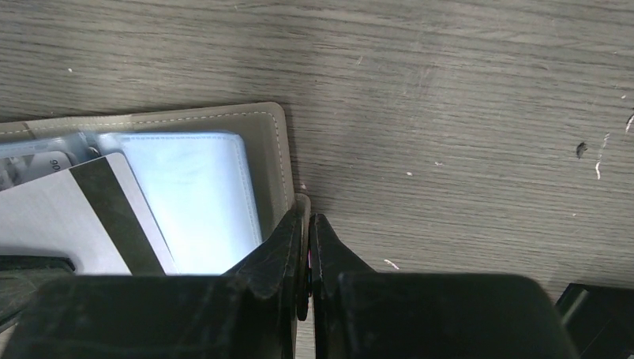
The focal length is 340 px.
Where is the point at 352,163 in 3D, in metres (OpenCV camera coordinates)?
(0.015, -0.007, 0.143)

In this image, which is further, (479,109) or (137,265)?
(137,265)

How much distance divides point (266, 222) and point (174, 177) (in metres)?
0.044

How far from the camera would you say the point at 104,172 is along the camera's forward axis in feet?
0.448

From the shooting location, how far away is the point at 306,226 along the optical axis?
13.5 centimetres

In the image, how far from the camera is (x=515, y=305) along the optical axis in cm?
3.3

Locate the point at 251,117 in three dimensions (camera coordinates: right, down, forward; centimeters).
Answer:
(-2.5, -2.4, 13.2)

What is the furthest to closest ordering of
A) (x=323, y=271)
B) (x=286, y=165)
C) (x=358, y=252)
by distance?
(x=358, y=252)
(x=286, y=165)
(x=323, y=271)

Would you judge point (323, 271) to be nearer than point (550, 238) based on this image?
Yes

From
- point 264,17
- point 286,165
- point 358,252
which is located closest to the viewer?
point 264,17

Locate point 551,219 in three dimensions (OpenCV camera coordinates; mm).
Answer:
(107, 18, 155)

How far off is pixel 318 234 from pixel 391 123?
0.175 feet

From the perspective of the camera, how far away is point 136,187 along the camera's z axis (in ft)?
0.469

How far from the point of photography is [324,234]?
0.114 metres

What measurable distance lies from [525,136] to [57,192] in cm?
18.7

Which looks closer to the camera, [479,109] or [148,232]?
[479,109]

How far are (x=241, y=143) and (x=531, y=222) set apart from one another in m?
0.134

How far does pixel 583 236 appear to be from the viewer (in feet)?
0.524

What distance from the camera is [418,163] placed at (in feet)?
0.468

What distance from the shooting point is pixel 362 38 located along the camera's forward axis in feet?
0.392

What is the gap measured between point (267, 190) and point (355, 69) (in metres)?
0.061

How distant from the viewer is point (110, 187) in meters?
0.139

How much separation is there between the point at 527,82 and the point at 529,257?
0.088m
